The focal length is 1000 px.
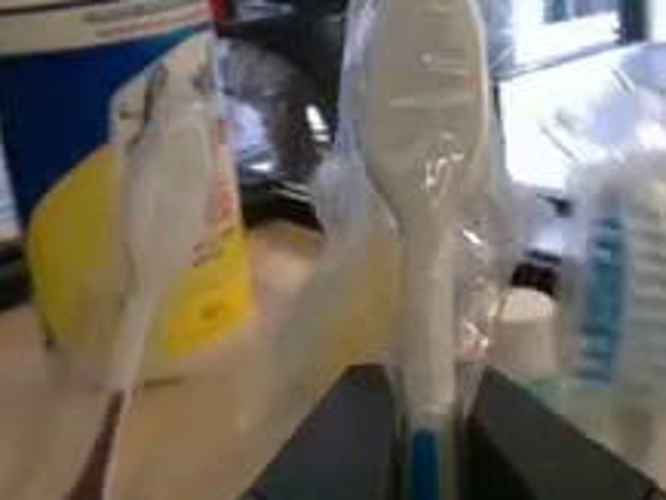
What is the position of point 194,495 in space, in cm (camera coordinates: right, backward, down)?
(-5.2, -38.2, 9.3)

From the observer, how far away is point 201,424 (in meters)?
0.433

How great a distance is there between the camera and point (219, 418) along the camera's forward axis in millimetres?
438

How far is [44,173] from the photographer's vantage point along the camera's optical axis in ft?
1.459

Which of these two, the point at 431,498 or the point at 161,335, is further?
the point at 161,335

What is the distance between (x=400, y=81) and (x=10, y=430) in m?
0.376

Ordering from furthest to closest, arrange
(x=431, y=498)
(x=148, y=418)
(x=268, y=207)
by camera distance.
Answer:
1. (x=268, y=207)
2. (x=148, y=418)
3. (x=431, y=498)

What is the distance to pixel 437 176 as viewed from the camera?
0.380 feet

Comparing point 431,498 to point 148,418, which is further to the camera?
point 148,418

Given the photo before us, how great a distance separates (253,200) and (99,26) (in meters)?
0.281

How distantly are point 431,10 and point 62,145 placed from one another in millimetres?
342

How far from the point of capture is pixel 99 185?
17.34 inches

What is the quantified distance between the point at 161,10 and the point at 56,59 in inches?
1.96

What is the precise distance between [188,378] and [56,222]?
3.80 inches

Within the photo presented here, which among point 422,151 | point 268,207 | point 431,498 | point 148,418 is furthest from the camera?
point 268,207

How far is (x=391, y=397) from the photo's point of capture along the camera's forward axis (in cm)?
9.6

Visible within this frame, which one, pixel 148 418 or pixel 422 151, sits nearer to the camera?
pixel 422 151

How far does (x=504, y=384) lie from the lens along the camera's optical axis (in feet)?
0.327

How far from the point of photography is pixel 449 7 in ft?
0.395

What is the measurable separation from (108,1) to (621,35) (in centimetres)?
527.5

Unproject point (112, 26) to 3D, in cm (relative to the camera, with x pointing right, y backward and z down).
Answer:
(-9.4, -42.3, -9.6)

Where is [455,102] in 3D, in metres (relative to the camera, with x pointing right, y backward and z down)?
(0.015, -0.118, -0.018)

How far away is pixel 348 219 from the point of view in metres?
0.119
